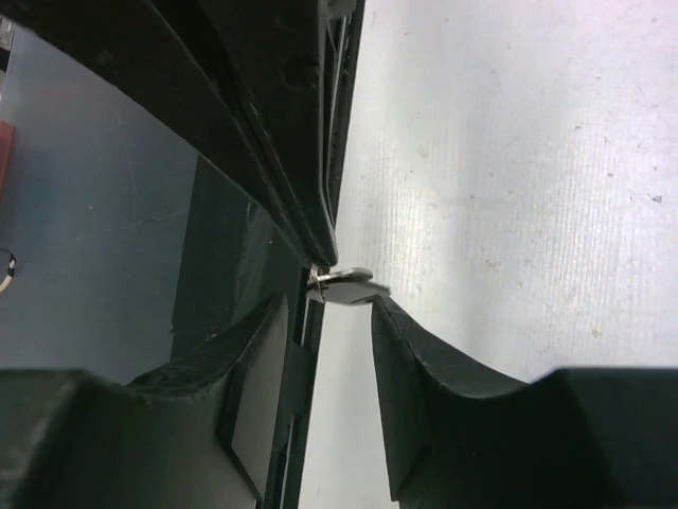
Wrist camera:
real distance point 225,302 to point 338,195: 14.2 cm
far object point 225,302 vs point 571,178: point 225,302
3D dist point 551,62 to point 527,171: 8.2 cm
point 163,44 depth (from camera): 7.5 cm
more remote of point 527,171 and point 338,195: point 338,195
